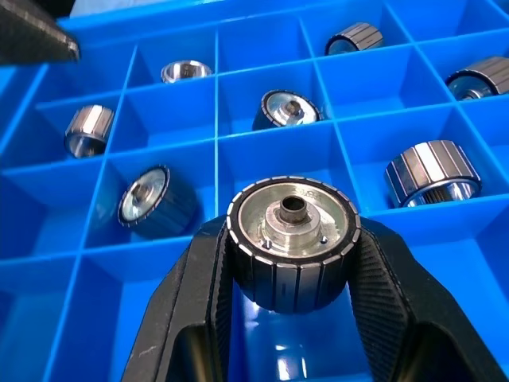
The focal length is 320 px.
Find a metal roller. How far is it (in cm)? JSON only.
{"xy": [294, 227], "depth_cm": 7.8}
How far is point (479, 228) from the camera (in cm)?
12.8
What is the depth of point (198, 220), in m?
0.153
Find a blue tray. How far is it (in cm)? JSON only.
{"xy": [80, 278], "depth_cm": 11.2}
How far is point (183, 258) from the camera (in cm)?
7.2
